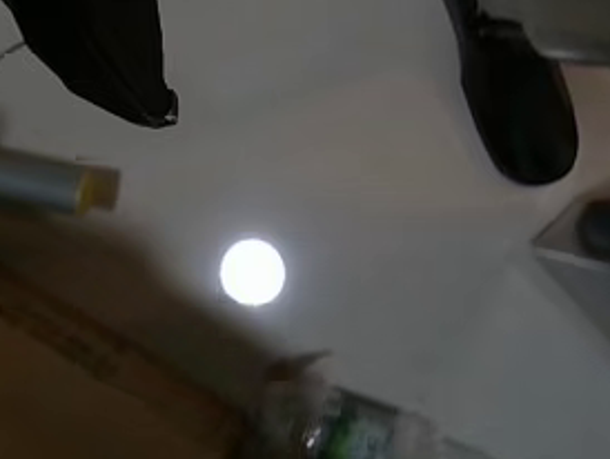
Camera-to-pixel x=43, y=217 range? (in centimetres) 65.7cm
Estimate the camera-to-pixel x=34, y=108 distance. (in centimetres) 65.3cm
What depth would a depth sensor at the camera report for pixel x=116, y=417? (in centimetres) 44.7cm
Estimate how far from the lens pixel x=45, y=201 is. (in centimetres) 59.9cm
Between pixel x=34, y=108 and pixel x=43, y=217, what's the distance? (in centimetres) 8.0cm
